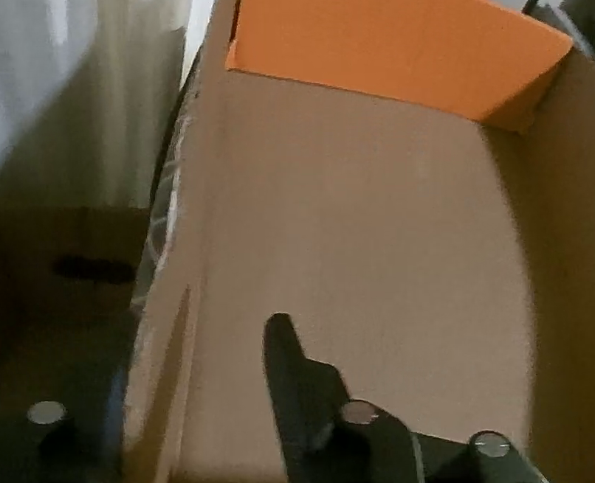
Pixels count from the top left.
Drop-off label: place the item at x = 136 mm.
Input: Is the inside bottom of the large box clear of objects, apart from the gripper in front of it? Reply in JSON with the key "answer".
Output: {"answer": "yes"}
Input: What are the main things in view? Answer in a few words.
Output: Cardboard box, orange panel, dark gripper, pale curtain-like fabric
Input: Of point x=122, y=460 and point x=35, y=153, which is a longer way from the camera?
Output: point x=35, y=153
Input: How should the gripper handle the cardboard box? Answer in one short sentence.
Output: Grip a side wall gently so the cardboard doesn't crush or bend.
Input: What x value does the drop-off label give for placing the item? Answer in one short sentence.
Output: The label gives an x value of 136 mm.
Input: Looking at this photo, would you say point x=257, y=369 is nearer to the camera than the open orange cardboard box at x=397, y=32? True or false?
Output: true
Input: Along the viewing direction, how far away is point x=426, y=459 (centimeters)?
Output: 7.8 cm
